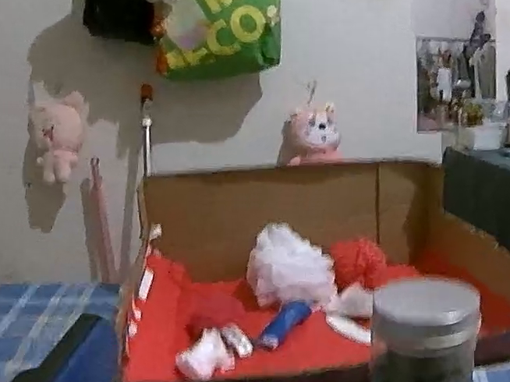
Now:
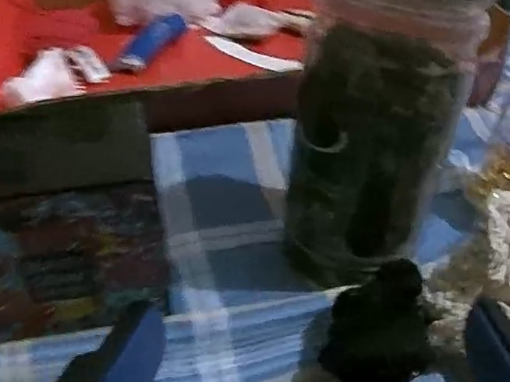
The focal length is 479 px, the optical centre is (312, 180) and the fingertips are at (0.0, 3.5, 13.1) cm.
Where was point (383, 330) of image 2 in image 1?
out of view
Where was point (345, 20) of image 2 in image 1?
[392, 350]
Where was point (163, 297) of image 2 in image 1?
out of view
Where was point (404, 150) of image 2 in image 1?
out of view
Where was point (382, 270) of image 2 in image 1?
out of view
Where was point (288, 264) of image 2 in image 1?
out of view
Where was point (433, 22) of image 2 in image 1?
[437, 358]
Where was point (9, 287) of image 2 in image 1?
out of view
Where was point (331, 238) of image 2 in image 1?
out of view
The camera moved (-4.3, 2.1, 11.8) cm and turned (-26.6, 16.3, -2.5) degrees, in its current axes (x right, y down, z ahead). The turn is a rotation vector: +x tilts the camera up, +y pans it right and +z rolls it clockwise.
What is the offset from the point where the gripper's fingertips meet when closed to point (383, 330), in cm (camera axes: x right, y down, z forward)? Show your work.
Same point in image 1: out of view, so can't triangulate
Depth: about 13.9 cm
Right of the camera: about 2.1 cm
Down from the camera: about 4.5 cm
Offset = (right, down, depth) - fingertips = (2.1, 4.5, 13.9) - (0.0, 3.5, 13.1) = (2.1, 1.0, 0.8) cm
Would closing now pinch that exact spot? maybe
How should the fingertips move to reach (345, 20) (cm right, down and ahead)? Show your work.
Same point in image 1: (392, 350)
Lens distortion: too large to triangulate
Depth: about 13.0 cm
Right of the camera: about 0.9 cm
Down from the camera: about -4.5 cm
Offset = (right, down, depth) - fingertips = (0.9, -4.5, 13.0) - (0.0, 3.5, 13.1) = (0.9, -8.0, -0.1) cm
Would closing now pinch that exact spot? no
